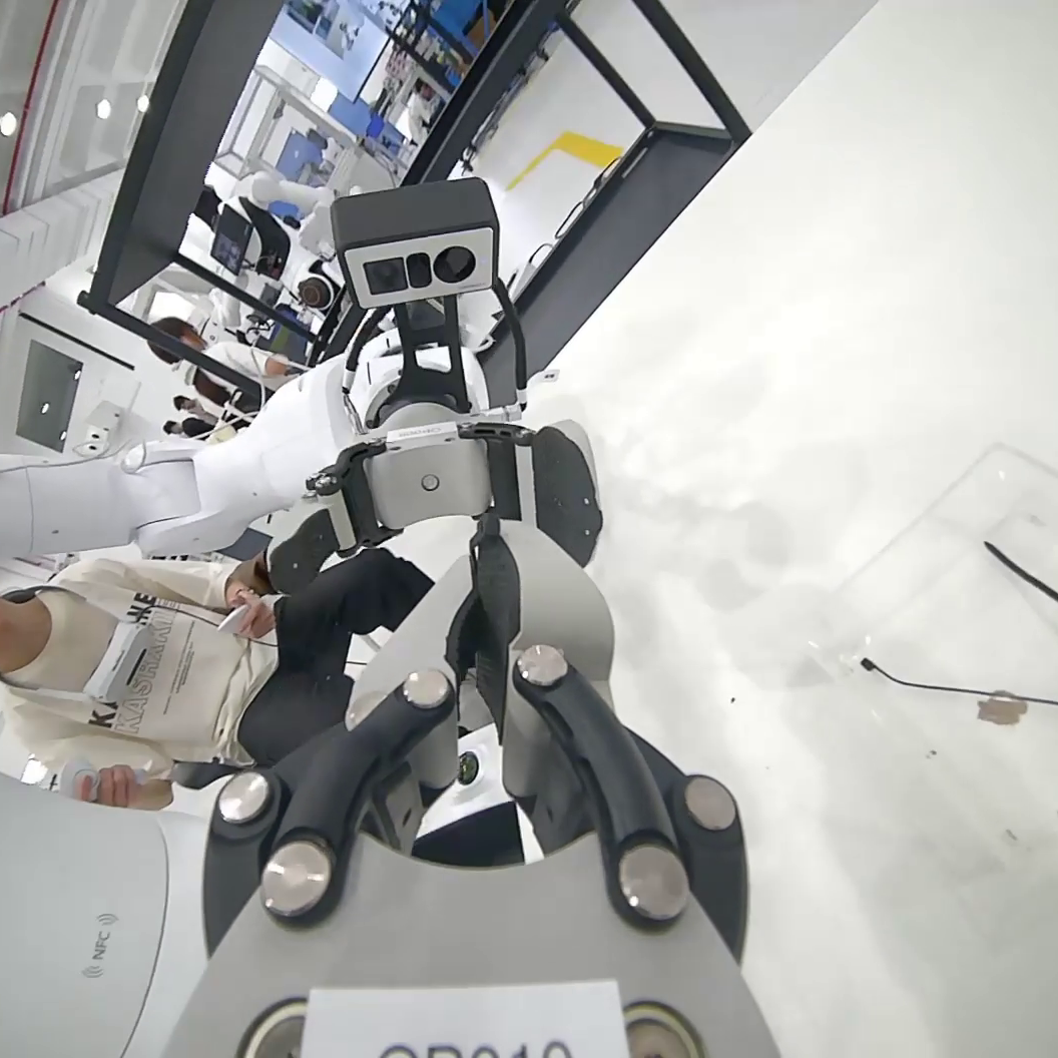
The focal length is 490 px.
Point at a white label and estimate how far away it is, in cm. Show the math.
Position in the image: (576, 1019)
Endpoints: (308, 1019), (622, 1019)
Span in the image = 622 - 308 = 314 px
True span ≈ 3.3 cm
Distance from the camera = focal length × true span / span in the image = 490 × 3.3 / 314 = 5.1 cm
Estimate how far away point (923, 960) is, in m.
0.145
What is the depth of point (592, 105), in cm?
218.9
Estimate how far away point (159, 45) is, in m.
3.247
